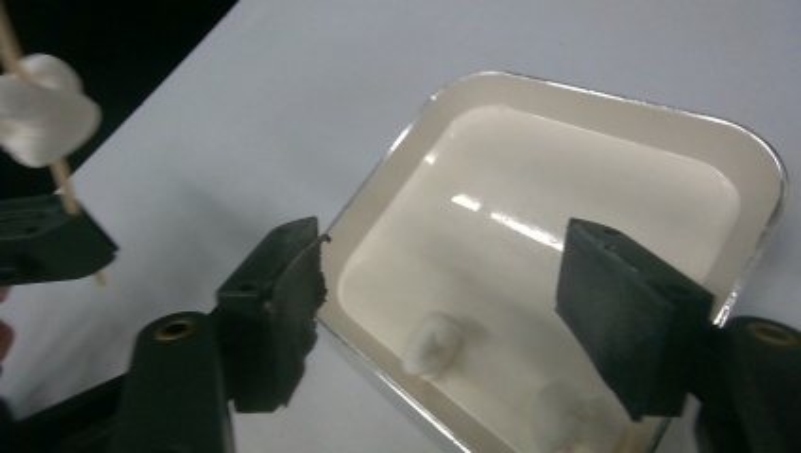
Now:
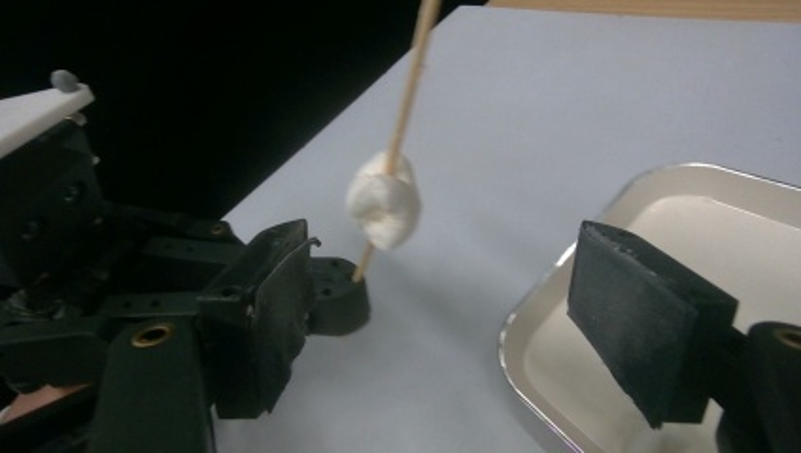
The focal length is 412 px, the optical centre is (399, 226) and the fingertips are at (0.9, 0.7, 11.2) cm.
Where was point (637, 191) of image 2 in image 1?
[439, 107]
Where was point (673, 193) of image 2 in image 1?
[471, 105]
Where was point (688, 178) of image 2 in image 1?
[482, 88]
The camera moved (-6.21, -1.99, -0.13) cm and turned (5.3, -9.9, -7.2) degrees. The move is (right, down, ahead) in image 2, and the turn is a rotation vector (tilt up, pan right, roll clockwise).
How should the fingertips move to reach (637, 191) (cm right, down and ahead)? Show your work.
In image 1: (439, 107)
Lens distortion: small
With the camera's turn undone = (439, 107) rotated by (-5.3, 9.9, 7.2) degrees = (524, 154)
Shift in x = 524 - 637 = -113 px
Pixels from centre = 524 - 399 = 125 px
Depth = (focal length * move right - pixels from centre * move ahead) / shift = (412 * (-6.21) - 125 * (-0.13)) / (-113) = (-2558.52 - (-16.25)) / (-113) = -2542.27 / (-113) = 22.5 cm
Right of the camera = (x - centre x) * depth / focal length = (637 - 399) * 22.5 / 412 = 13.0 cm
Down from the camera = (y - centre y) * depth / focal length = (191 - 226) * 22.5 / 412 = -1.9 cm
From the fingertips = (right, down, depth) - fingertips = (13.0, -1.9, 22.5) - (0.9, 0.7, 11.2) = (12.1, -2.6, 11.3) cm
Between the fingers? no
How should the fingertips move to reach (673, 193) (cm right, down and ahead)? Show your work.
In image 1: (471, 105)
Lens distortion: small
With the camera's turn undone = (471, 105) rotated by (-5.3, 9.9, 7.2) degrees = (558, 155)
Shift in x = 558 - 673 = -115 px
Pixels from centre = 558 - 399 = 159 px
Depth = (focal length * move right - pixels from centre * move ahead) / shift = (412 * (-6.21) - 159 * (-0.13)) / (-115) = (-2558.52 - (-20.67)) / (-115) = -2537.85 / (-115) = 22.1 cm
Right of the camera = (x - centre x) * depth / focal length = (673 - 399) * 22.1 / 412 = 14.7 cm
Down from the camera = (y - centre y) * depth / focal length = (193 - 226) * 22.1 / 412 = -1.8 cm
From the fingertips = (right, down, depth) - fingertips = (14.7, -1.8, 22.1) - (0.9, 0.7, 11.2) = (13.8, -2.5, 10.9) cm
Between the fingers? no
